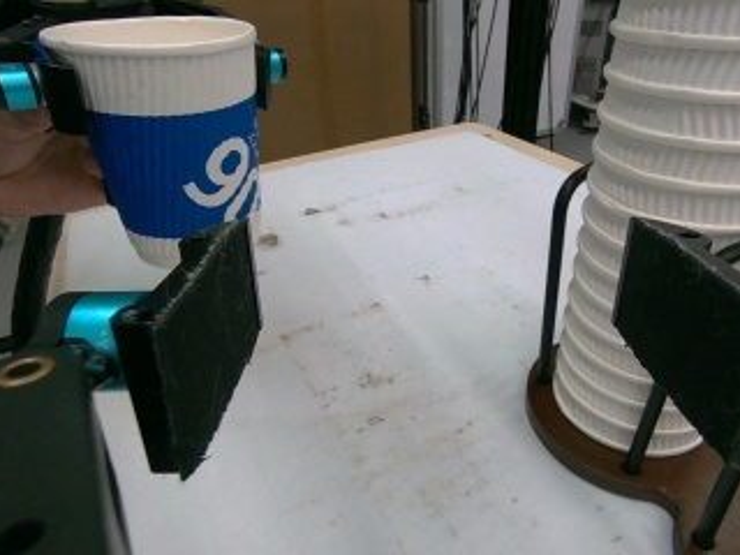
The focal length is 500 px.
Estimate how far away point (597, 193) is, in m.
0.201
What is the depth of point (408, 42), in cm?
196.9
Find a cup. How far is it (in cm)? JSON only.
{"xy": [165, 68], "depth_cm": 16.5}
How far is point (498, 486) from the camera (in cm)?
23.8
